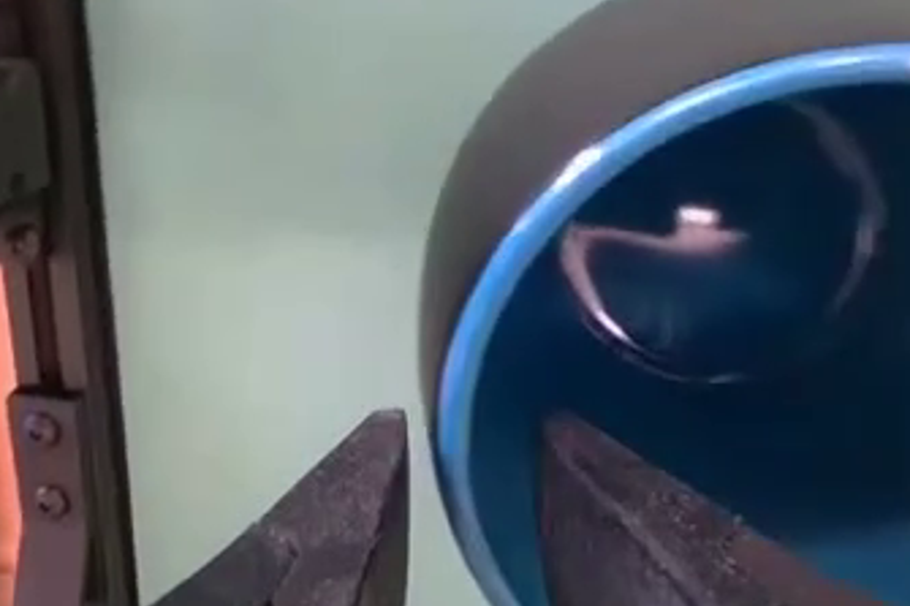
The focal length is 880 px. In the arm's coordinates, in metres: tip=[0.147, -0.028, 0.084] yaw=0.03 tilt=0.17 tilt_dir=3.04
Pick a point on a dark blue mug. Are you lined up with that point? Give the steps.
Dark blue mug: pixel (838, 245)
Where the gripper would land: (472, 446)
Gap right in the picture ≈ 0.061 m
Gap up in the picture ≈ 0.009 m
Picture right, in the arm's axes = (cos(yaw), sin(yaw)) = (cos(0.03), sin(0.03)) = (1.000, 0.030)
Picture up, in the arm's axes = (-sin(yaw), cos(yaw)) = (-0.030, 1.000)
Move = gap right × picture right + gap up × picture up = 0.061 × (1.000, 0.030) + 0.009 × (-0.030, 1.000) = (0.061, 0.011) m
Goal = tip + move = (0.147, -0.028) + (0.061, 0.011) = (0.208, -0.017) m
Distance to move = √(0.061² + 0.011²) = 0.062 m
Lined up (within 0.02 m)? 0.062 ≥ 0.02, so no
